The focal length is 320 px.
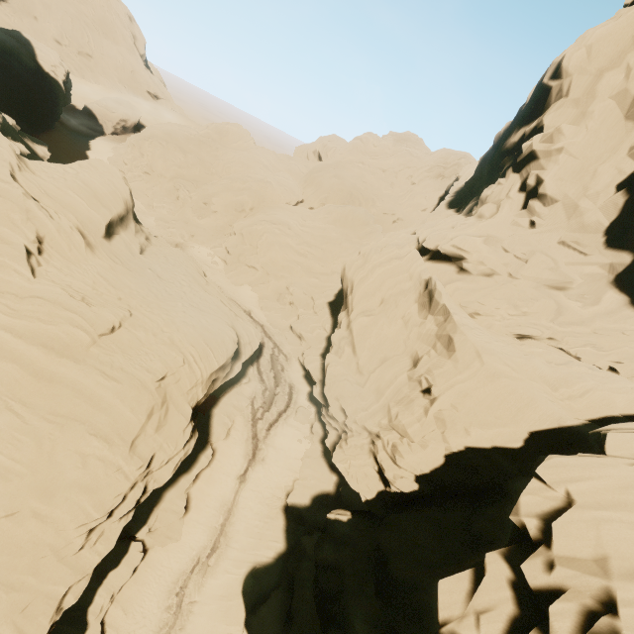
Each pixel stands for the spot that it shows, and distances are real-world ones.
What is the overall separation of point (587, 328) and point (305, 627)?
26.0 meters

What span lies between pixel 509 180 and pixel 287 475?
89.9 feet

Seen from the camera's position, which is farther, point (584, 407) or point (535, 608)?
point (584, 407)

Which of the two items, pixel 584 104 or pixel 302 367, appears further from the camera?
pixel 302 367

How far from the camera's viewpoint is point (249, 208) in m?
45.9

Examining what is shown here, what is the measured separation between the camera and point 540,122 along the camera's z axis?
1870 centimetres

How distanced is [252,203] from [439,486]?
41.5 meters

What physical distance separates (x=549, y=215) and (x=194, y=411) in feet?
86.5

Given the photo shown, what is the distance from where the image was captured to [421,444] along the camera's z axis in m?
17.6

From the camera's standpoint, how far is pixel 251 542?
2256 centimetres

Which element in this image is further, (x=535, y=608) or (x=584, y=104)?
(x=584, y=104)

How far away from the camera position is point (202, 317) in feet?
75.8

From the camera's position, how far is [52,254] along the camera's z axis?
19375 millimetres

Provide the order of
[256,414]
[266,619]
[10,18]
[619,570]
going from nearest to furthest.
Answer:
[619,570], [266,619], [256,414], [10,18]

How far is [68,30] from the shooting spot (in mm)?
74000

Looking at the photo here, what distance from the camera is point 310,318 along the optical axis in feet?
118

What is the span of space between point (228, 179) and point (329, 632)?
49.4 m

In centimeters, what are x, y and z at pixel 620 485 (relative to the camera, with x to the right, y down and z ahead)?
(930, 517, 971)

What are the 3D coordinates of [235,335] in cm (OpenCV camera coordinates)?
(-643, 144, 2492)

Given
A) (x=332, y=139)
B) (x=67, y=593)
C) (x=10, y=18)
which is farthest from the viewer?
(x=10, y=18)

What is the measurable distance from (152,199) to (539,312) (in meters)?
52.6

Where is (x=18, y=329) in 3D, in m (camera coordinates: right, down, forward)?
(-14.55, 0.60, 15.44)

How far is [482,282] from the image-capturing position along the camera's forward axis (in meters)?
21.6
